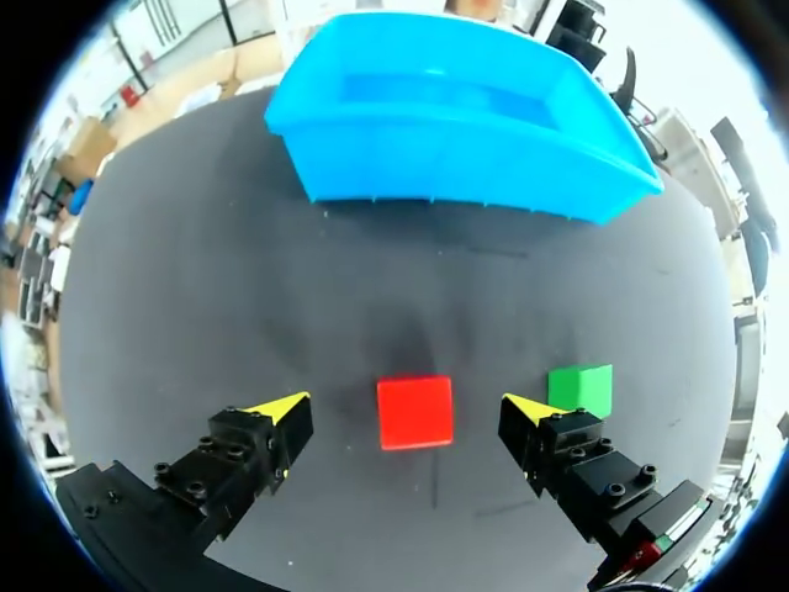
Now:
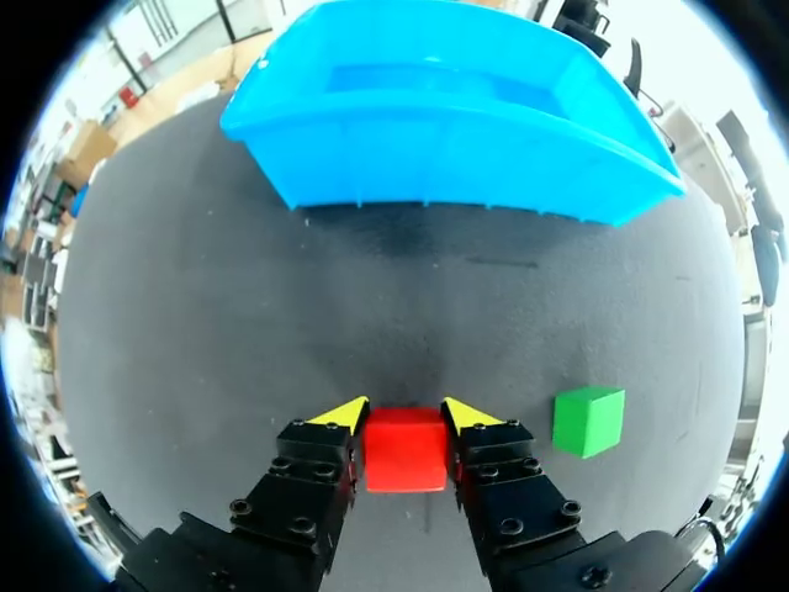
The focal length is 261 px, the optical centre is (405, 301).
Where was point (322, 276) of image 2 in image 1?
[339, 263]
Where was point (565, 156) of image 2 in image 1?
[552, 160]
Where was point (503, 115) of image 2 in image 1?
[500, 126]
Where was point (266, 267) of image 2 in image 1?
[286, 254]
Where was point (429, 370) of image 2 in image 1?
[435, 347]
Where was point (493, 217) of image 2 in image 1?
[490, 214]
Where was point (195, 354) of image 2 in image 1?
[211, 337]
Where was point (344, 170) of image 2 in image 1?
[363, 169]
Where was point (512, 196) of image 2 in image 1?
[506, 196]
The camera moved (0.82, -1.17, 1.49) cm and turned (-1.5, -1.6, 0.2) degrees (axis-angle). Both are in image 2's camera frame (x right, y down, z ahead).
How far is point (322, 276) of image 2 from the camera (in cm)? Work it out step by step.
In image 1: (339, 263)
Lens distortion: small
Without the rotation = (339, 263) rotated by (1.5, 1.6, -0.2) degrees = (346, 256)
Parallax in x = 346 - 322 = 24 px
Pixels from centre = 346 - 405 = -59 px
Depth = (focal length × move right - pixels from centre × move ahead) / parallax = (261 × 0.82 - (-59) × 1.49) / 24 = (214.02 - (-87.91)) / 24 = 301.93 / 24 = 12.6 cm
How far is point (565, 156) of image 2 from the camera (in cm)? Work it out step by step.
In image 1: (552, 160)
Lens distortion: too large to triangulate
Depth ≈ 8.0 cm
